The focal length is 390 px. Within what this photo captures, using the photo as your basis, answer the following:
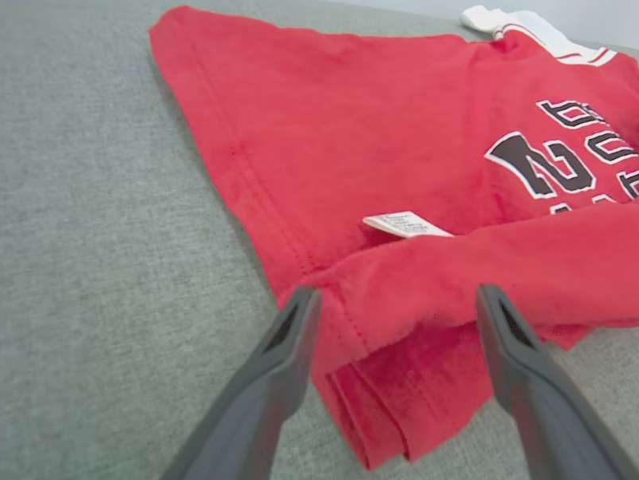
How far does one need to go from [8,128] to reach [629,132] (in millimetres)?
355

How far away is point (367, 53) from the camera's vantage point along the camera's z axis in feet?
0.74

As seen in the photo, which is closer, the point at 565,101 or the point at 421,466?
the point at 421,466

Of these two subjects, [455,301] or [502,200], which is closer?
[455,301]

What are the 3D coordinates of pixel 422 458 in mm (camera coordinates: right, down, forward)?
(33, 72, 120)

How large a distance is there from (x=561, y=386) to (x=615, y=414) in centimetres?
12.5

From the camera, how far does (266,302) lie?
0.14 meters

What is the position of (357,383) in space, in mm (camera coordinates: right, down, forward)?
(12, 47, 125)

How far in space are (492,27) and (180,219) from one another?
1.013 feet

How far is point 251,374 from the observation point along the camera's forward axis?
0.08 m

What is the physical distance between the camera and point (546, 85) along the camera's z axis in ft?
0.86

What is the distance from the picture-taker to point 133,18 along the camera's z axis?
22.7 centimetres

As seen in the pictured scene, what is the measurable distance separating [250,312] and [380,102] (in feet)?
0.44

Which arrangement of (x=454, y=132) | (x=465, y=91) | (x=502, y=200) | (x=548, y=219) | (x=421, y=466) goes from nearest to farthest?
1. (x=421, y=466)
2. (x=548, y=219)
3. (x=502, y=200)
4. (x=454, y=132)
5. (x=465, y=91)

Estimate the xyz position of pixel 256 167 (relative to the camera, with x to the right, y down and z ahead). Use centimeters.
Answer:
(-2.4, -2.9, 16.5)

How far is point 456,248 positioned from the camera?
0.13 metres

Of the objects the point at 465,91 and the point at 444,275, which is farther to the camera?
the point at 465,91

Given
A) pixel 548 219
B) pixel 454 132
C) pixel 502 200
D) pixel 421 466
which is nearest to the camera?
pixel 421 466

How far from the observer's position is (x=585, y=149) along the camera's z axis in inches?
8.91

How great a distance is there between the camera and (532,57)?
11.17 inches

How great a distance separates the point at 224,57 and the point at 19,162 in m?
0.09

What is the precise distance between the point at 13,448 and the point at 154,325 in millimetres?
44

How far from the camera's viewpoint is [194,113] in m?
0.17
